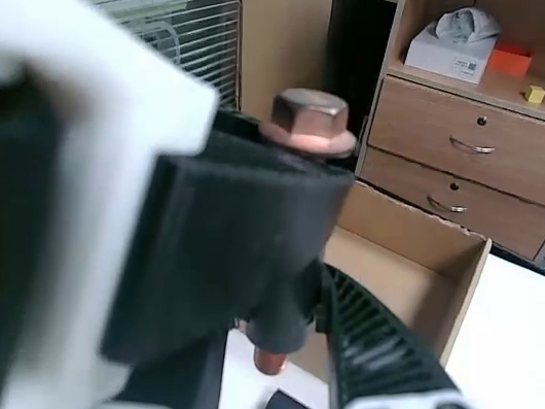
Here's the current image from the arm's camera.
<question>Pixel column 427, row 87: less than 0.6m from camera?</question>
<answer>No</answer>
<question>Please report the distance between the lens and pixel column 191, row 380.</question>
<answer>0.088m</answer>
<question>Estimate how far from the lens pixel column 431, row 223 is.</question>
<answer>0.376m</answer>
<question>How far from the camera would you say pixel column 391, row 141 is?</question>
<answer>1.252m</answer>
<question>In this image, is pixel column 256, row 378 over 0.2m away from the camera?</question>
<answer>Yes</answer>
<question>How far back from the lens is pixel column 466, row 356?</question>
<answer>0.327m</answer>
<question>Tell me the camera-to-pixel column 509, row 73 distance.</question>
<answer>1.224m</answer>
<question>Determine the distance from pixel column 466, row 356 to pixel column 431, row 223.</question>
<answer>0.106m</answer>
